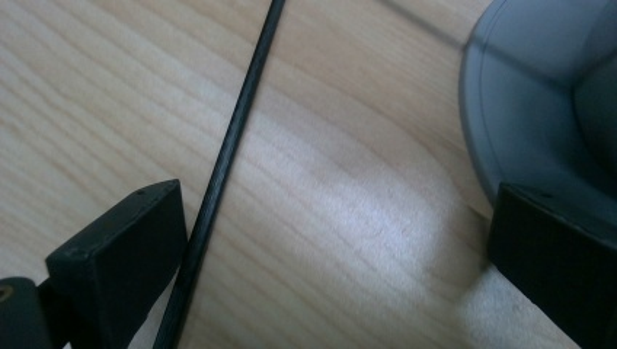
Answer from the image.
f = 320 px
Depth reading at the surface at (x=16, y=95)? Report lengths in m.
0.109
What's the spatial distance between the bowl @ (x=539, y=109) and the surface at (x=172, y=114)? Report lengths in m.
0.128
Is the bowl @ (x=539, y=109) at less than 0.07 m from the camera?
no
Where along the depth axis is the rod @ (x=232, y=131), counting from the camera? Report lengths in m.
0.108
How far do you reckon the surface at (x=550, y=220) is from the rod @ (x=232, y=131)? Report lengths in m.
0.091
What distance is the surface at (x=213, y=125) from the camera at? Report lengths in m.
0.108
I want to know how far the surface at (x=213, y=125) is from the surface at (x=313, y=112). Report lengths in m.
0.035
